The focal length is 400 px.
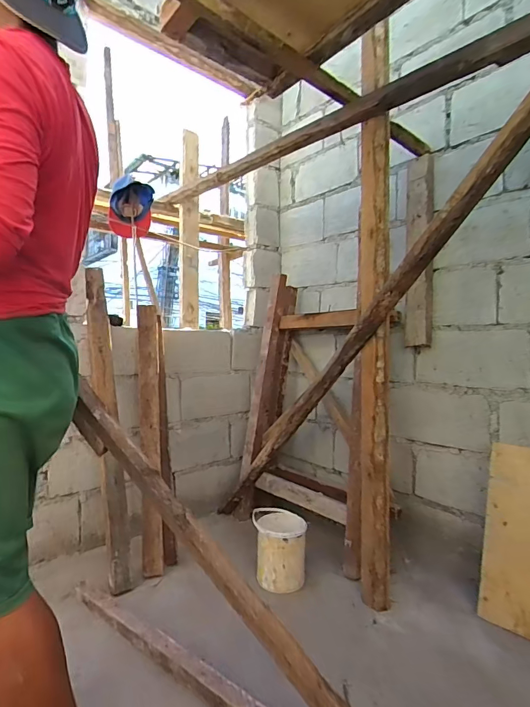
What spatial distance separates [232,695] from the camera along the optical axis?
0.91m

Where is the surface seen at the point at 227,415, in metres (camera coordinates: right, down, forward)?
(-0.191, 0.312, 2.014)

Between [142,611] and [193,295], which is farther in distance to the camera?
[193,295]

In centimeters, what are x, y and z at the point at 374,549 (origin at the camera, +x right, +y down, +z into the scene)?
(35.0, 62.6, 127.8)

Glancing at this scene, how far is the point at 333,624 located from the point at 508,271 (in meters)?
1.28

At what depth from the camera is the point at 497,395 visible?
1397 millimetres

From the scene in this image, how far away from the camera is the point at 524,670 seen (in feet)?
3.57

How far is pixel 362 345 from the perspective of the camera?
4.155 feet

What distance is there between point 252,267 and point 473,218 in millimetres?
1055

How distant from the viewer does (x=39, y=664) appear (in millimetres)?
672

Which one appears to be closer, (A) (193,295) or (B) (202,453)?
(B) (202,453)

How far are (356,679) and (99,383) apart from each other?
1.22m

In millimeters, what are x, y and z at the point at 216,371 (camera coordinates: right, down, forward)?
(-238, 88, 1984)

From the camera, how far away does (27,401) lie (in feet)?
2.10

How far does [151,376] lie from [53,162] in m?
1.08

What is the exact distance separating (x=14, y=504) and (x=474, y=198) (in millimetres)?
1152

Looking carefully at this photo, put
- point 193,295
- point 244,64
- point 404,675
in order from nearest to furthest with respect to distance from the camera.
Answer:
point 404,675 < point 244,64 < point 193,295

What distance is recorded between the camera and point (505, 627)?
49.57 inches

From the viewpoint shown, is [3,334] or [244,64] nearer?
[3,334]

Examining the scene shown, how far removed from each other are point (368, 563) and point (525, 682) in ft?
1.51

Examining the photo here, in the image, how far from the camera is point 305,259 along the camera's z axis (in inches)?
81.72

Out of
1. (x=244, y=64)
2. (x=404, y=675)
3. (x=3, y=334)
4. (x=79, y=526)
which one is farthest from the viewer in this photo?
(x=79, y=526)

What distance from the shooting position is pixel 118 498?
1402 mm
